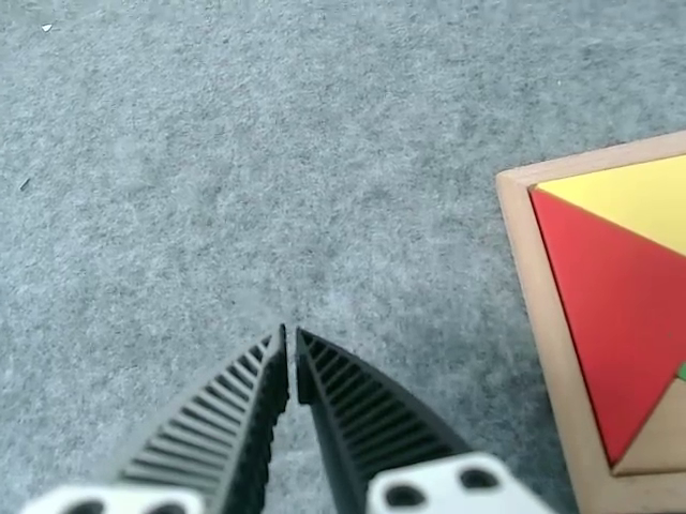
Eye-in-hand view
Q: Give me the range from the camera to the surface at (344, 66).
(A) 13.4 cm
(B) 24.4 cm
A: (B) 24.4 cm
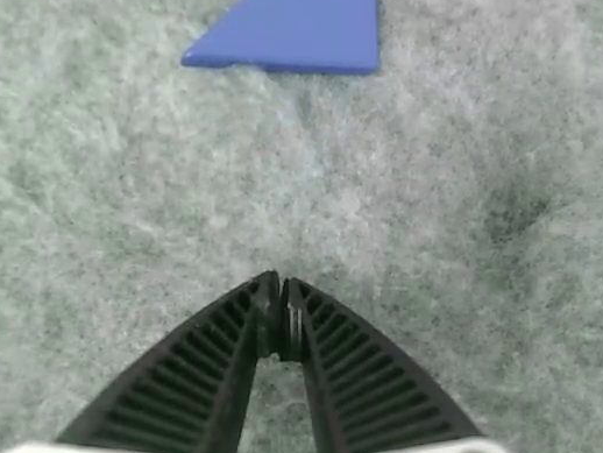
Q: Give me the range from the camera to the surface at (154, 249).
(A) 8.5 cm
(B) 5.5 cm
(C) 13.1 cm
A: (C) 13.1 cm
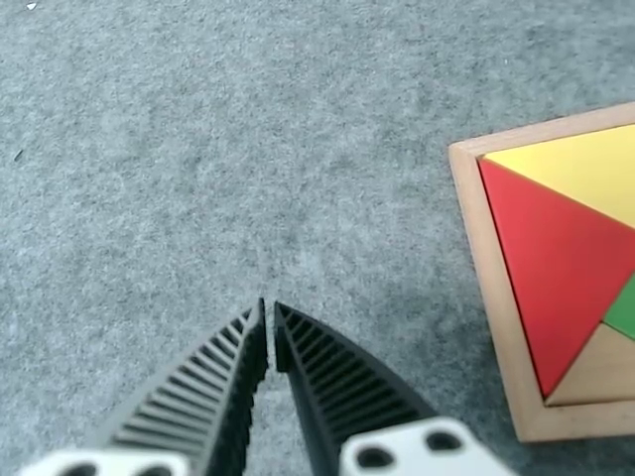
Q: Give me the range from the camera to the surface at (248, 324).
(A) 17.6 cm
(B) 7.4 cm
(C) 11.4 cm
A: (C) 11.4 cm
